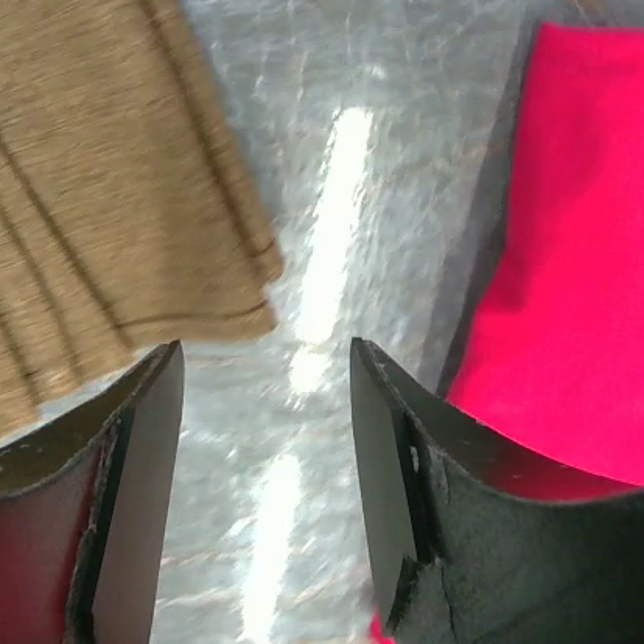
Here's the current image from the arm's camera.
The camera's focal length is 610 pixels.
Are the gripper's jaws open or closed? Open
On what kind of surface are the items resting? The items are resting on a shiny, grey, metallic-looking surface that reflects bright light.
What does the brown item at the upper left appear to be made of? Woven or knitted fabric
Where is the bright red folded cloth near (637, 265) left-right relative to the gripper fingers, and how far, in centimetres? 11.0 right
